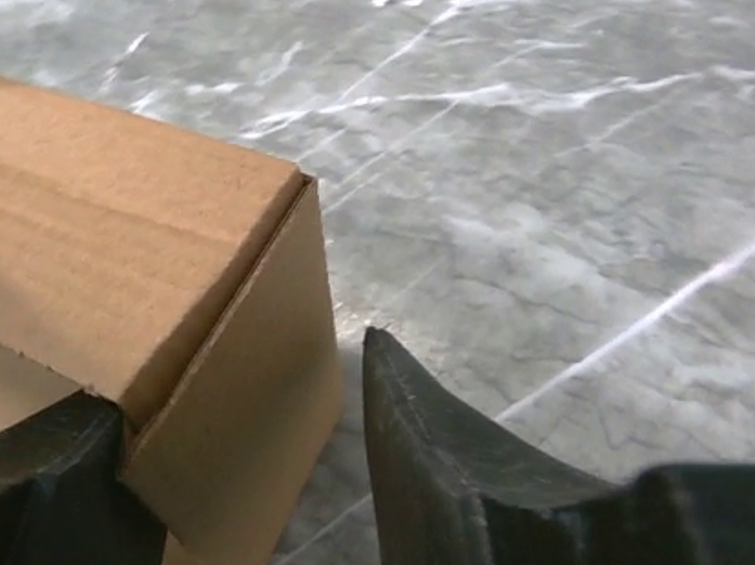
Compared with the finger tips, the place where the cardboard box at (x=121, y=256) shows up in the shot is higher.
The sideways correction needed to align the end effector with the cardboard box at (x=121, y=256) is 2 centimetres to the left.
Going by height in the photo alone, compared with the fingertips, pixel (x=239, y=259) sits higher.
